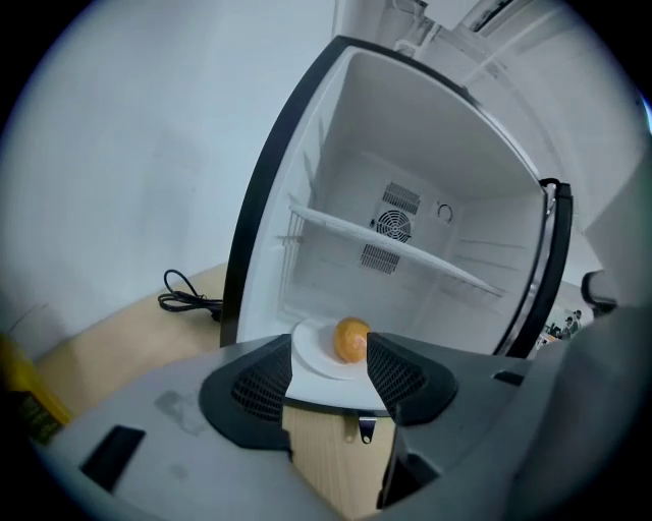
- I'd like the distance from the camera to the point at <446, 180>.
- 0.257 metres
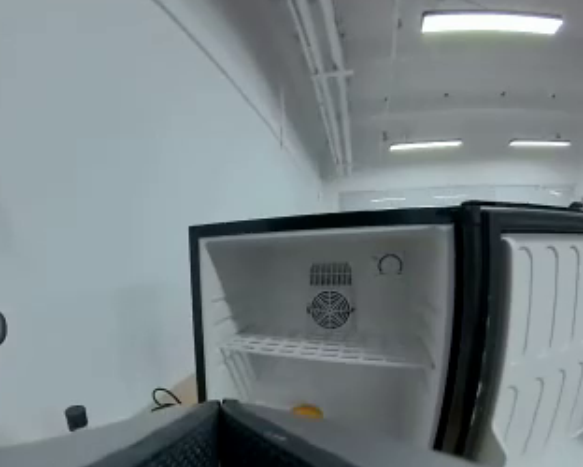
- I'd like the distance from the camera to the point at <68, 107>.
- 0.476 metres
